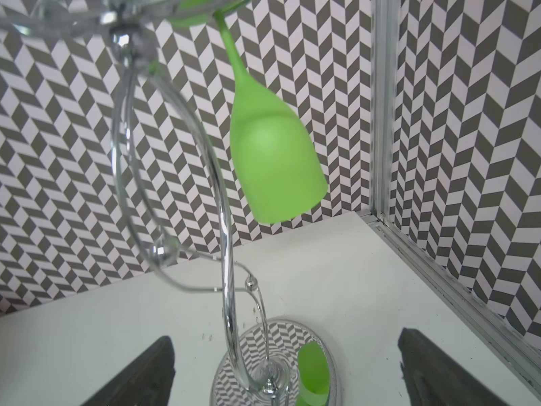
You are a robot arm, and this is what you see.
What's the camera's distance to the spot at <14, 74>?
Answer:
The depth is 324mm.
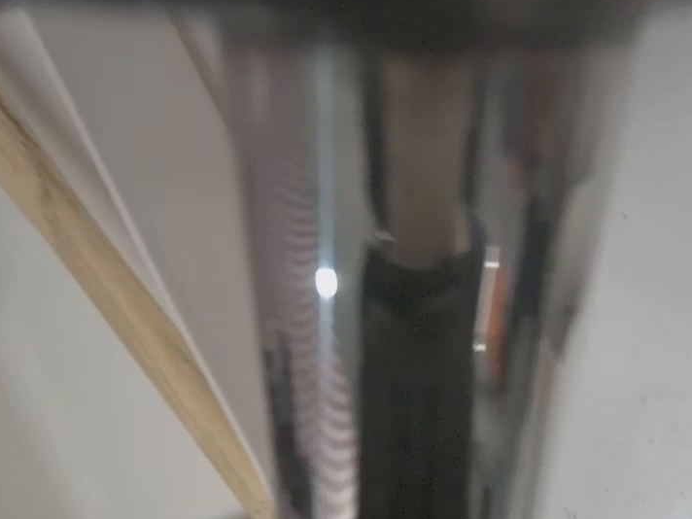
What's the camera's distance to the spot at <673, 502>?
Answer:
The depth is 206mm.
